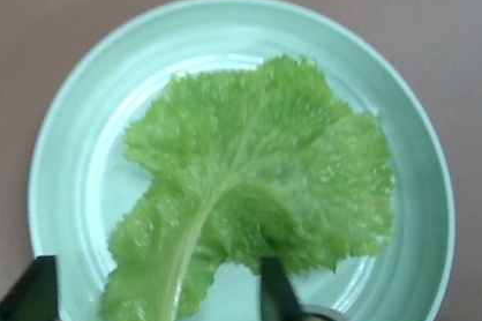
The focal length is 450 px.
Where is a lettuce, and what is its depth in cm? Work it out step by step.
Pixel: (265, 168)
Opposite edges: (117, 262), (361, 113)
Size in the image = sqrt((361 - 117)**2 + (262 - 113)**2) = 286 px
Real size ~ 13.8 cm
Depth = focal length * real size / size in the image = 450 * 13.8 / 286 = 21.7 cm
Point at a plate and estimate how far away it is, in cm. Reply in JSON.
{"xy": [83, 185], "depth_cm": 21.6}
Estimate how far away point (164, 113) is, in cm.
22.9
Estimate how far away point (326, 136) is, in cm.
21.8
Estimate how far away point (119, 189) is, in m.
0.220
